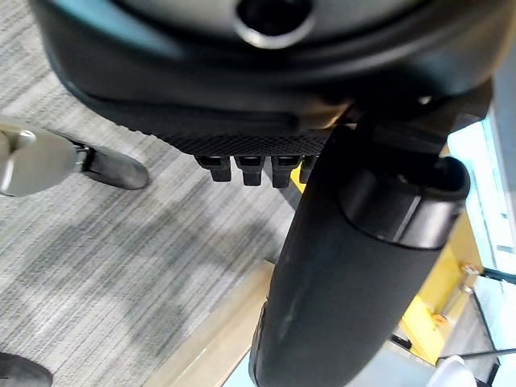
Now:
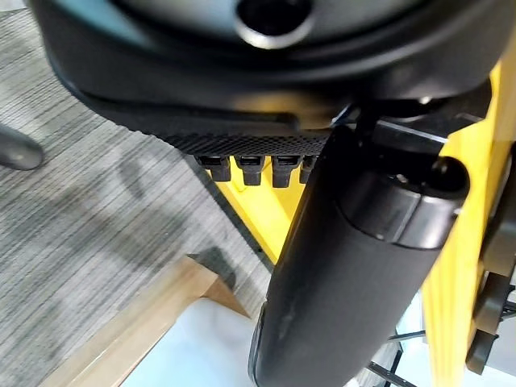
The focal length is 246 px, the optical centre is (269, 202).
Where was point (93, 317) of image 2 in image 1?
[191, 318]
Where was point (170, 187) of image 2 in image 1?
[249, 195]
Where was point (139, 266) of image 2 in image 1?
[226, 271]
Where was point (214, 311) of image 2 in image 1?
hidden
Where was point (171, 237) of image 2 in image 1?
[251, 243]
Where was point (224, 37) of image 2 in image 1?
on the gripper
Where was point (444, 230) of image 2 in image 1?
on the gripper
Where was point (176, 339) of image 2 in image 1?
hidden
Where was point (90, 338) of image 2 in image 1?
[189, 337]
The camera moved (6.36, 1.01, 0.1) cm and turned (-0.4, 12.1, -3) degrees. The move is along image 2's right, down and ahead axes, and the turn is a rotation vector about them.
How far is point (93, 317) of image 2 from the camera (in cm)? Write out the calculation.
In image 1: (191, 318)
Lens distortion: small
Without the rotation = (191, 318) rotated by (0.4, -12.1, 3) degrees = (122, 321)
Disparity in x = 122 - 93 = 29 px
Pixels from centre = 122 - 269 = -147 px
Depth = (focal length * move right - pixels from centre * move ahead) / disparity = (246 * 6.36 - (-147) * 0.1) / 29 = (1564.56 - (-14.7)) / 29 = 1579.26 / 29 = 54.5 cm
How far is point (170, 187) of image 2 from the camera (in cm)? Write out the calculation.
In image 1: (249, 195)
Lens distortion: small
Without the rotation = (249, 195) rotated by (0.4, -12.1, 3) degrees = (195, 190)
Disparity in x = 195 - 170 = 25 px
Pixels from centre = 195 - 269 = -74 px
Depth = (focal length * move right - pixels from centre * move ahead) / disparity = (246 * 6.36 - (-74) * 0.1) / 25 = (1564.56 - (-7.4)) / 25 = 1571.96 / 25 = 62.9 cm
